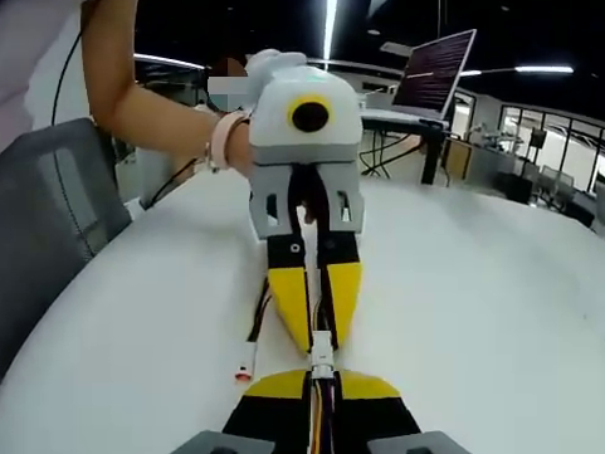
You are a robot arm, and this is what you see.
Prompt: How far into the scene is pixel (421, 343), counting from the camera? Measure in m. Digits only.
Response: 0.161

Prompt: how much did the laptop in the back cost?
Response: can't tell from the photo

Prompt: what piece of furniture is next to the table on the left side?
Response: a grey chair

Prompt: From this vantage point, how far off is pixel (386, 93)? Measure in m. Digits only.
Response: 5.597

Prompt: From where the camera is, is the white JST connectors located at (321, 354) the more distant one compared to pixel (395, 211)? (yes/no)
Response: No

Prompt: What's the depth to pixel (233, 277)? Measure in m. Digits only.
Response: 0.225

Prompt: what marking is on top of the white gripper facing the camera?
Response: a black circle with a yellow ring

